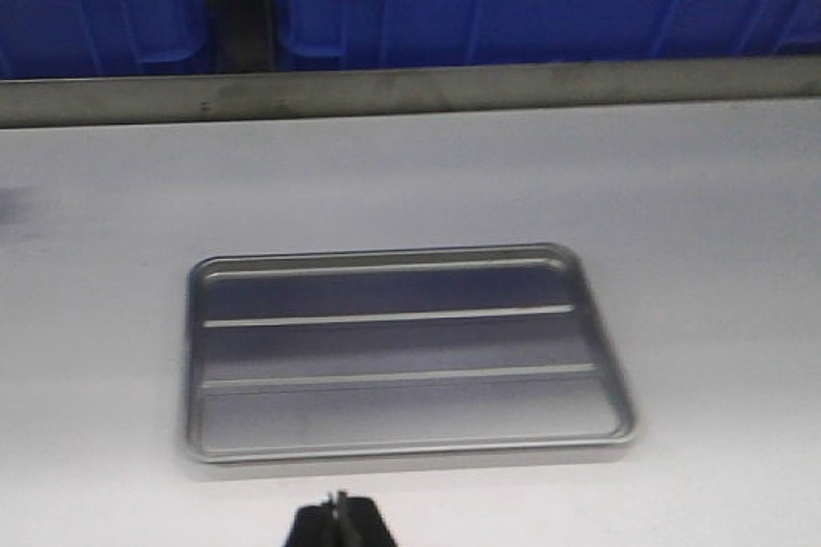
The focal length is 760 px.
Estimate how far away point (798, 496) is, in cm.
37.4
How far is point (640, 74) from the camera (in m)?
0.564
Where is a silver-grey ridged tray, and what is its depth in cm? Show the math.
Position in the image: (422, 350)
Endpoints: (190, 361), (608, 344)
Size in pixels = √((608 - 190)² + (361 - 344)²) = 418 px
Physical size ≈ 23.3 cm
Depth = focal length · physical size / size in pixels = 760 · 23.3 / 418 = 42.4 cm
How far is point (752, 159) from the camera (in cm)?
53.5
